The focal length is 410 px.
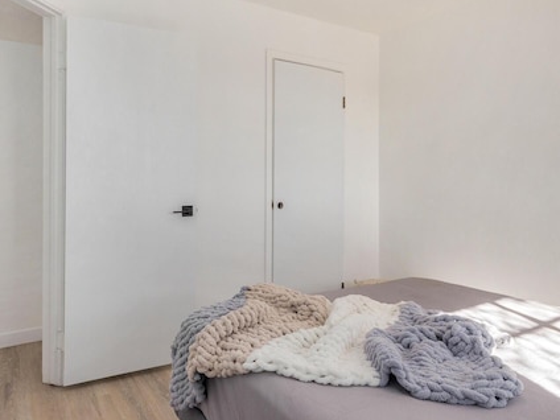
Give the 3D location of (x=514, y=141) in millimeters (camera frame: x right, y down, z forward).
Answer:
(1523, -454, 2864)

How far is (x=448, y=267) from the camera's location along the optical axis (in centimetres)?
329

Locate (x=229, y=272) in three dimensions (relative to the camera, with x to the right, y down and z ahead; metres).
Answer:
(-0.38, 0.45, 2.93)

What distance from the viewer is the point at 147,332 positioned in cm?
241

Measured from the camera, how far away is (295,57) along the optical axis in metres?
3.21

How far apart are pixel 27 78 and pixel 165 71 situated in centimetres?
120

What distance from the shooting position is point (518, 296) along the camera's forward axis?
9.42ft

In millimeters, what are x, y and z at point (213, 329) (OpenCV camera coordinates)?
(-223, 391, 1328)

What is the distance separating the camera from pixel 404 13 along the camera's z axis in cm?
331

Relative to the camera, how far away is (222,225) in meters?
2.88

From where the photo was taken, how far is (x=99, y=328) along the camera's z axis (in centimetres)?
225

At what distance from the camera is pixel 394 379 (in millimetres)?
1163

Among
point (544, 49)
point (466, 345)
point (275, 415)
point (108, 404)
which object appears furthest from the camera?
point (544, 49)

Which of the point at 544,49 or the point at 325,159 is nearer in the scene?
the point at 544,49

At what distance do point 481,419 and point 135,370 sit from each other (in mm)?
1965

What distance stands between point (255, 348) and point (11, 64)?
2741 mm

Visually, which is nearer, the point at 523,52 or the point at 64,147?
the point at 64,147

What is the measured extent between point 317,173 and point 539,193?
1472mm

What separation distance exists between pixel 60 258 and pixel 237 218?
1221 millimetres

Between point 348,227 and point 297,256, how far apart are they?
60 centimetres

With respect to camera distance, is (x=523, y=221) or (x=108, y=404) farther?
(x=523, y=221)

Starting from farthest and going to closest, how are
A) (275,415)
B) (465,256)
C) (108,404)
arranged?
(465,256)
(108,404)
(275,415)

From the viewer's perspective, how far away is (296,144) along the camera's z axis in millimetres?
3258
